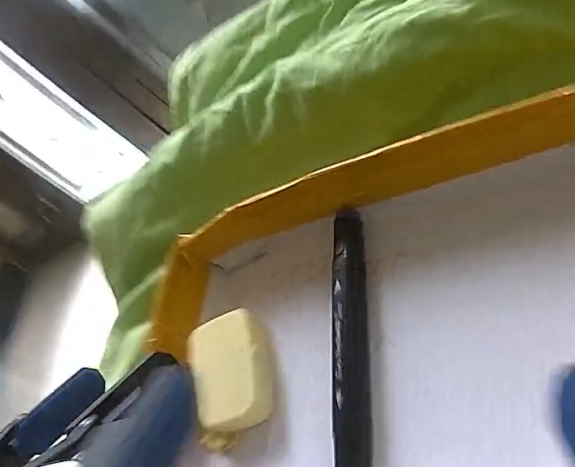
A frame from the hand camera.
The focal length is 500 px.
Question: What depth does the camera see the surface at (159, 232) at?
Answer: 0.391m

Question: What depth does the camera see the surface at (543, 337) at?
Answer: 0.175m

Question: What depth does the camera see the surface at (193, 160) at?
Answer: 0.373m

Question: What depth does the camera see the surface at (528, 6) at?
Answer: 0.209m

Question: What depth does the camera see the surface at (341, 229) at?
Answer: 0.267m

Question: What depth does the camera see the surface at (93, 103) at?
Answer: 1.388m

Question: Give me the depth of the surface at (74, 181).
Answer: 1.762m

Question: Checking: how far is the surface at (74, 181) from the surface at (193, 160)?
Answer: 1.578m

